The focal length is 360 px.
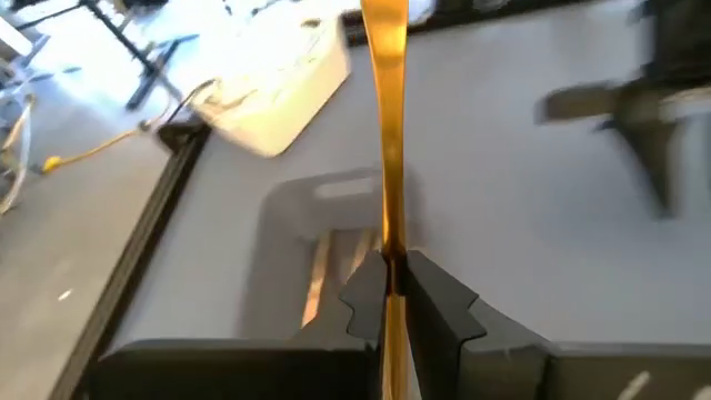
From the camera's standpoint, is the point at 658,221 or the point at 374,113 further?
the point at 374,113

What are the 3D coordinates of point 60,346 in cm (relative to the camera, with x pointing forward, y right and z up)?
(152.9, -128.1, -61.2)

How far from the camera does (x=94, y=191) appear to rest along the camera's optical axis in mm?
2078

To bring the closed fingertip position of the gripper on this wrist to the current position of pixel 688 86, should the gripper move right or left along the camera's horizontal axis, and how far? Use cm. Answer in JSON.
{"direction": "right", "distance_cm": 17.8}

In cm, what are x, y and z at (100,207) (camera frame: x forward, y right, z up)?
(197.6, -143.3, -2.0)

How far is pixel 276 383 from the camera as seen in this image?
3.6cm

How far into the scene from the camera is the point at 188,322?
0.36 metres

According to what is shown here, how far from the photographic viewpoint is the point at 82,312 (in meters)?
1.59

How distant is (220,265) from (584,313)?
1.126 feet

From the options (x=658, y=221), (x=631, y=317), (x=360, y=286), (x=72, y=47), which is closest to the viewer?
(x=360, y=286)

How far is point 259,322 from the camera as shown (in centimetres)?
34.0

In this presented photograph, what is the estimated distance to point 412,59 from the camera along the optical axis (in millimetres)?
474

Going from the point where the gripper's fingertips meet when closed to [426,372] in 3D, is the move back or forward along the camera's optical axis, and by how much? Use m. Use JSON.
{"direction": "back", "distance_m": 0.032}

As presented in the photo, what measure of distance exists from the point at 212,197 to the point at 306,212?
145 millimetres

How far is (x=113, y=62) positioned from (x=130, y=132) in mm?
1164

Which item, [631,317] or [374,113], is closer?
[631,317]

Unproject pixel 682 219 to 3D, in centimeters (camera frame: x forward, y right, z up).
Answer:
(27.1, 24.7, -1.2)

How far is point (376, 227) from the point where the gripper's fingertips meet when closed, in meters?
0.24

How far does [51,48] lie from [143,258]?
4343mm

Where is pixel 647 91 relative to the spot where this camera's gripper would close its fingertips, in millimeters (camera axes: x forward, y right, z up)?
(99, 159, 85)

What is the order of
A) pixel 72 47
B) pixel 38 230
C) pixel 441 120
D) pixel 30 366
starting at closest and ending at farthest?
pixel 441 120 < pixel 30 366 < pixel 38 230 < pixel 72 47

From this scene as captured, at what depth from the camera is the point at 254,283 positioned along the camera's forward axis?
36.5cm

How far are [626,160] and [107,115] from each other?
307.9cm

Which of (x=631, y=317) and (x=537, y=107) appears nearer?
(x=631, y=317)

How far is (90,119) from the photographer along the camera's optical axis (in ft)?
8.50

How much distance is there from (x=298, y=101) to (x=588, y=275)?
0.35 metres

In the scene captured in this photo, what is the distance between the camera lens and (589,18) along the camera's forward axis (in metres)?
0.41
